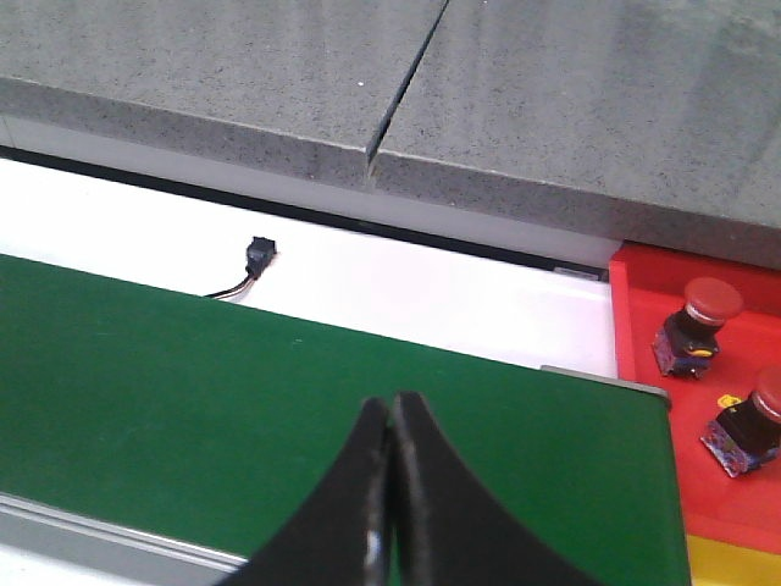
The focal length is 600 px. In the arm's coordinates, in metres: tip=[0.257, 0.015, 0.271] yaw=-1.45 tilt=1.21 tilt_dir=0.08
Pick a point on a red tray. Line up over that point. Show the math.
Red tray: pixel (727, 509)
Spot straight below the gripper: below the image
Gap right in the image ≈ 0.231 m
Gap up in the image ≈ 0.124 m
Image right, in the arm's axes = (cos(yaw), sin(yaw)) = (cos(-1.45), sin(-1.45)) = (0.121, -0.993)
Image up, in the arm's axes = (-sin(yaw), cos(yaw)) = (0.993, 0.121)
Move = gap right * image right + gap up * image up = 0.231 * (0.121, -0.993) + 0.124 * (0.993, 0.121) = (0.151, -0.214) m
Goal = tip + move = (0.257, 0.015) + (0.151, -0.214) = (0.408, -0.199) m
Distance to move = sqrt(0.151^2 + (-0.214)^2) = 0.262 m
Lined up already (within 0.02 m)? 0.262 >= 0.02, so no
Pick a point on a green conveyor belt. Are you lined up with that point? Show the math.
Green conveyor belt: pixel (177, 415)
Spot straight below the gripper: below the image
Gap right in the image ≈ -0.105 m
Gap up in the image ≈ 0.132 m
Image right, in the arm's axes = (cos(yaw), sin(yaw)) = (cos(-1.45), sin(-1.45)) = (0.121, -0.993)
Image up, in the arm's axes = (-sin(yaw), cos(yaw)) = (0.993, 0.121)
Move = gap right * image right + gap up * image up = -0.105 * (0.121, -0.993) + 0.132 * (0.993, 0.121) = (0.118, 0.120) m
Goal = tip + move = (0.257, 0.015) + (0.118, 0.120) = (0.375, 0.135) m
Distance to move = sqrt(0.118^2 + 0.120^2) = 0.168 m
Lined up (within 0.02 m)? 0.168 >= 0.02, so no
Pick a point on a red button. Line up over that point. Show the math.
Red button: pixel (714, 298)
Spot straight below the gripper: below the image
Gap right in the image ≈ 0.233 m
Gap up in the image ≈ 0.234 m
Image right, in the arm's axes = (cos(yaw), sin(yaw)) = (cos(-1.45), sin(-1.45)) = (0.121, -0.993)
Image up, in the arm's axes = (-sin(yaw), cos(yaw)) = (0.993, 0.121)
Move = gap right * image right + gap up * image up = 0.233 * (0.121, -0.993) + 0.234 * (0.993, 0.121) = (0.261, -0.203) m
Goal = tip + move = (0.257, 0.015) + (0.261, -0.203) = (0.518, -0.188) m
Distance to move = sqrt(0.261^2 + (-0.203)^2) = 0.331 m
Lined up already (within 0.02 m)? 0.331 >= 0.02, so no
